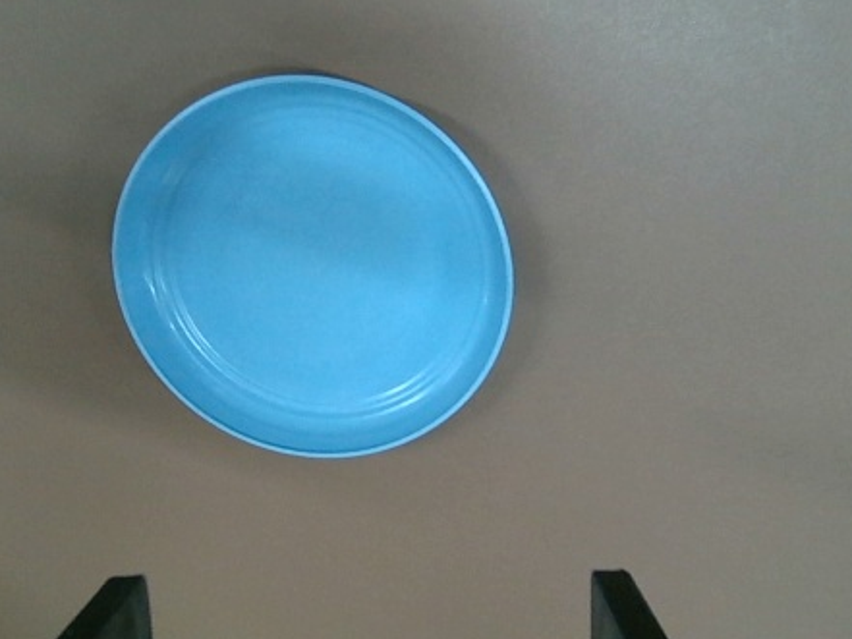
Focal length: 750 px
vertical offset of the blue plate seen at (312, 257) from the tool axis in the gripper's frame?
2.4 in up.

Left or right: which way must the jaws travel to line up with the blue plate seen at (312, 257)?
Left.

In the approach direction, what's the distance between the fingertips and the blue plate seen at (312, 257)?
8.9 in.

